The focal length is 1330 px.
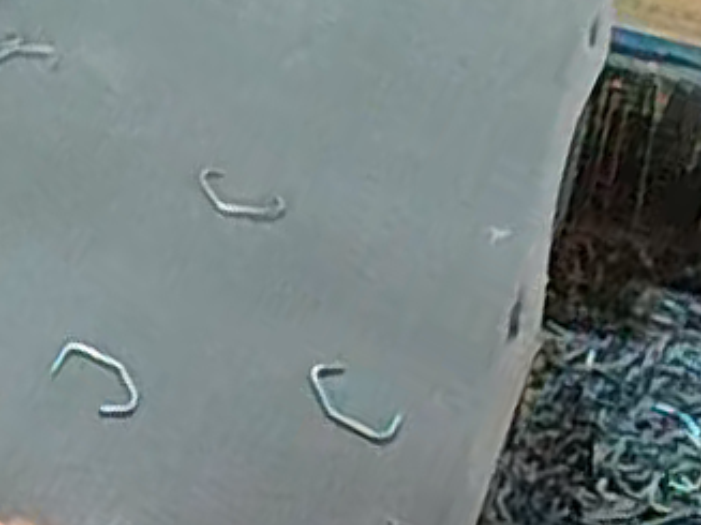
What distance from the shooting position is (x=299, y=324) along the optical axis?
49.5 centimetres

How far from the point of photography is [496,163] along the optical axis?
22.83 inches

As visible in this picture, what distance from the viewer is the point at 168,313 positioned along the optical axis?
0.485 meters

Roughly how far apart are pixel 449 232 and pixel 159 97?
0.456 ft

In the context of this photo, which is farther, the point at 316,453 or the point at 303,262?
the point at 303,262

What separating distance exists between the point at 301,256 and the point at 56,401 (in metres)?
0.118

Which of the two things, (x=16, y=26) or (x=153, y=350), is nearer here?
(x=153, y=350)

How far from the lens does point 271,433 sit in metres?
0.454

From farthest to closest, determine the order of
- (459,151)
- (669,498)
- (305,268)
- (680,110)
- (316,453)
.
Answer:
1. (680,110)
2. (669,498)
3. (459,151)
4. (305,268)
5. (316,453)

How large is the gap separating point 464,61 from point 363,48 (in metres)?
0.047

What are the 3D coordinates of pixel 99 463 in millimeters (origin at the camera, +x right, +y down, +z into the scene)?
(-83, 67, 438)

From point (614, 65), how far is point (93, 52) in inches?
11.87

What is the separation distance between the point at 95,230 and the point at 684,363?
1.174 ft

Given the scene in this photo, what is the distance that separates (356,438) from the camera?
0.457 m

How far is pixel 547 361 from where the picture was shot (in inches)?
28.75

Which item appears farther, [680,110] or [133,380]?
[680,110]

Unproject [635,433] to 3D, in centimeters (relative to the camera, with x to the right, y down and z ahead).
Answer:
(13.8, 8.4, 67.4)

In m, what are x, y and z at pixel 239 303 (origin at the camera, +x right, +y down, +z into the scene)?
(-0.042, 0.015, 0.498)

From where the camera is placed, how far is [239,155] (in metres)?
0.549

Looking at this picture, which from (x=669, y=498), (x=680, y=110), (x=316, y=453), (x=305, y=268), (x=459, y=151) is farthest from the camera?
(x=680, y=110)

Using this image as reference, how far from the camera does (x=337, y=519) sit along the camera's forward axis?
0.437 m

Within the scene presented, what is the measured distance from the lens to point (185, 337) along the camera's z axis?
0.479m

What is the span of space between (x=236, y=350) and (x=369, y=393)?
50mm
